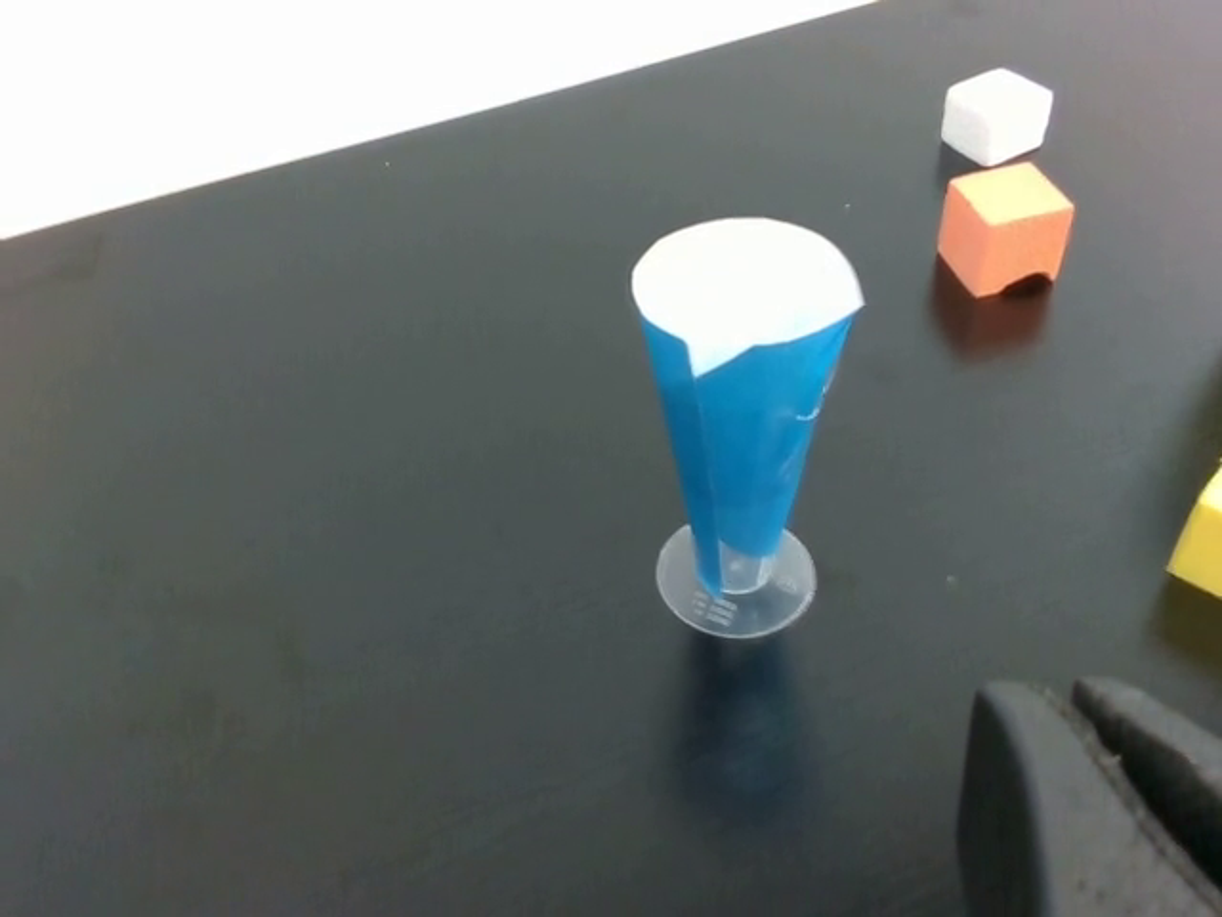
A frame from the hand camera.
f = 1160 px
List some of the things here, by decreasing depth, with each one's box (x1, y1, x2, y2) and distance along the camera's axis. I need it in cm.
white cube: [941, 69, 1054, 166], 56.0 cm
orange cube: [938, 162, 1075, 296], 48.0 cm
blue cup: [632, 218, 863, 596], 33.5 cm

